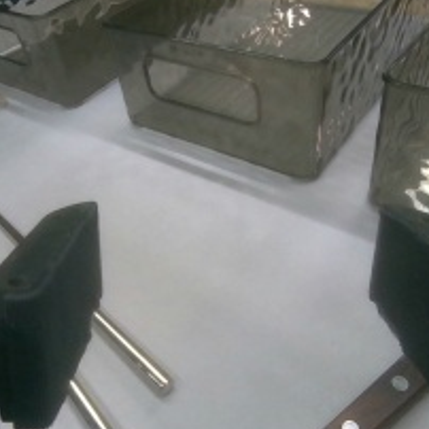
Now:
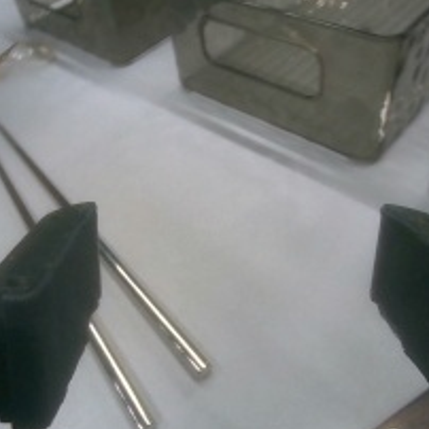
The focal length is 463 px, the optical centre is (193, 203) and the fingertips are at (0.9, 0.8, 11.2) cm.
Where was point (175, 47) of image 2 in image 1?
[122, 87]
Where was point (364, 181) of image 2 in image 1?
[307, 197]
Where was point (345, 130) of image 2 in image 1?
[286, 152]
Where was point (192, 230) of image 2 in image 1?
[147, 254]
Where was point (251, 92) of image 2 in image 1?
[197, 123]
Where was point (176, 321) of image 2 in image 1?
[136, 341]
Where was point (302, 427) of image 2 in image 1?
out of view
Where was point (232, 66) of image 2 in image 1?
[178, 101]
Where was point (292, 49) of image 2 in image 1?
[231, 81]
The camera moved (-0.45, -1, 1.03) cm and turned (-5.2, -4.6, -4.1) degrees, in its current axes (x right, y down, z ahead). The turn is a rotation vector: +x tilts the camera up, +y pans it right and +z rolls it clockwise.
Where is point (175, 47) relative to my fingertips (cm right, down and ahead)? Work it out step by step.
Match in image 1: (122, 87)
Lens distortion: small
Without the rotation = (122, 87) rotated by (5.2, 4.6, 4.1) degrees = (168, 39)
Disparity in y = 39 - 47 = -8 px, too small to triangulate
Estimated depth: about 30.6 cm
Right of the camera = (x - centre x) * depth / focal length = (175 - 193) * 30.6 / 463 = -1.2 cm
Down from the camera = (y - centre y) * depth / focal length = (47 - 203) * 30.6 / 463 = -10.3 cm
Offset = (right, down, depth) - fingertips = (-1.2, -10.3, 30.6) - (0.9, 0.8, 11.2) = (-2.1, -11.1, 19.4) cm
If I closed now, would that point be between the fingertips? no
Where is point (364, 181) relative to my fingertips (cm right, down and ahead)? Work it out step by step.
Match in image 1: (307, 197)
Lens distortion: small
Without the rotation = (307, 197) rotated by (5.2, 4.6, 4.1) degrees = (350, 164)
Disparity in y = 164 - 181 = -17 px
Pixels from centre = 164 - 203 = -39 px
Depth = (focal length * move down - pixels from centre * move ahead) / disparity = (463 * (-1) - (-39) * 1.03) / (-17) = (-463 - (-40.17)) / (-17) = -422.83 / (-17) = 24.9 cm
Right of the camera = (x - centre x) * depth / focal length = (364 - 193) * 24.9 / 463 = 9.2 cm
Down from the camera = (y - centre y) * depth / focal length = (181 - 203) * 24.9 / 463 = -1.2 cm
Offset = (right, down, depth) - fingertips = (9.2, -1.2, 24.9) - (0.9, 0.8, 11.2) = (8.3, -2.0, 13.7) cm
If I closed now, would that point be between the fingertips? no
